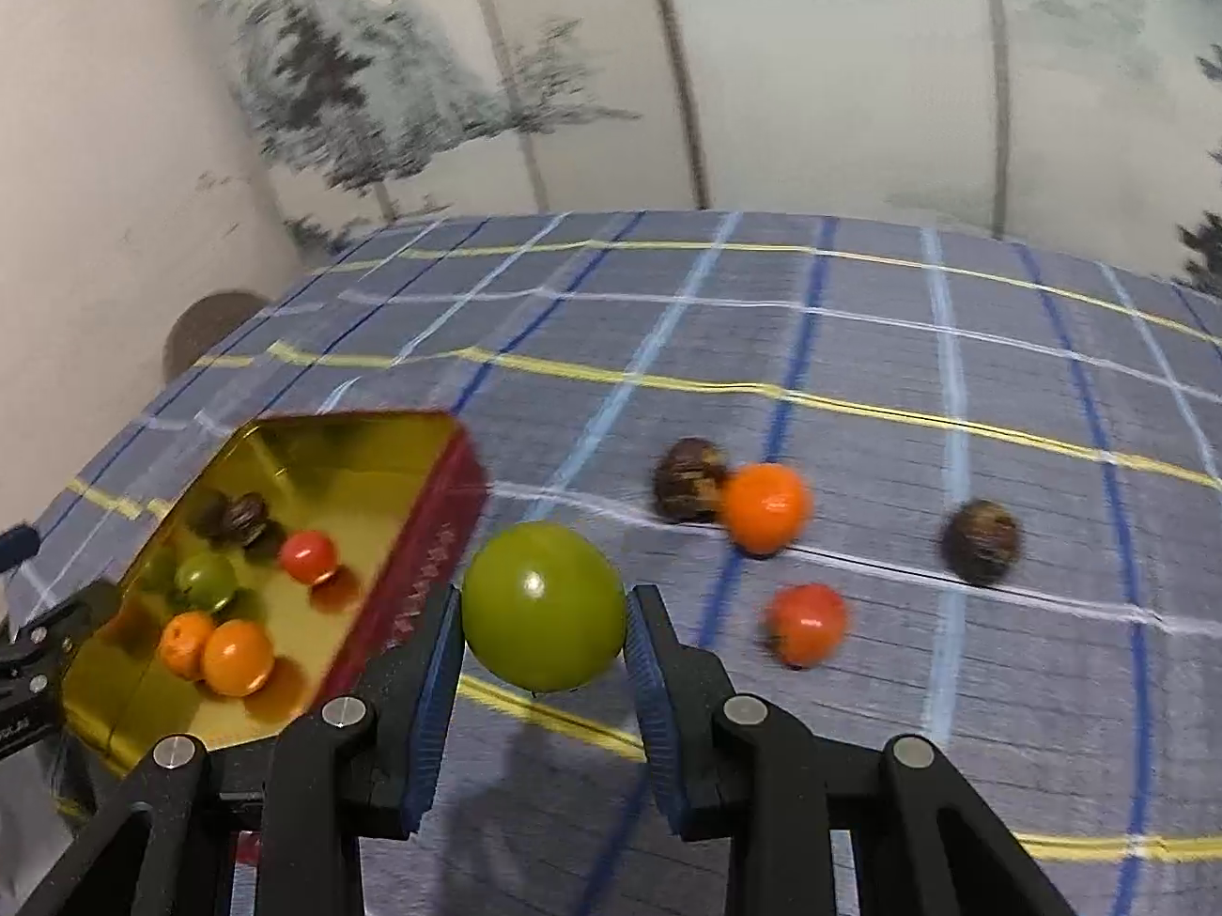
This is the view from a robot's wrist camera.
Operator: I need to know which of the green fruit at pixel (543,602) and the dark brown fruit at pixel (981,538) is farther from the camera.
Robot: The dark brown fruit.
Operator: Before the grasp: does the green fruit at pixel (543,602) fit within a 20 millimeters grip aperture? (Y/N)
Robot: N.
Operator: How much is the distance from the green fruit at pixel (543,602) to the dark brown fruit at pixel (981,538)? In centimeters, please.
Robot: 20.1 centimeters.
